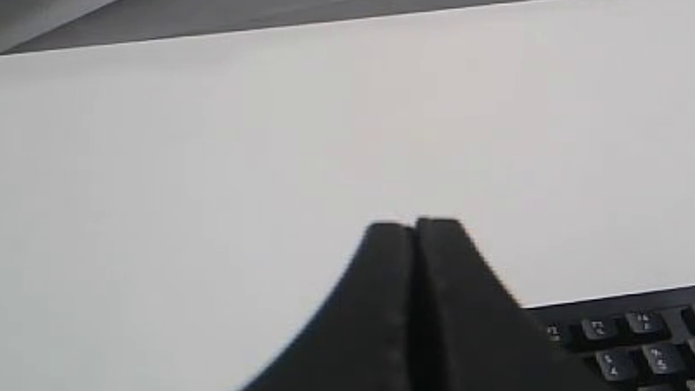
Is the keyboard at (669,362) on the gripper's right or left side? right
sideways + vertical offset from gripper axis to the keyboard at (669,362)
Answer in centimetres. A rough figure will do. right by 10, down by 14
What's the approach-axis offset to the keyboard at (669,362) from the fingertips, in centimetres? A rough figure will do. 17
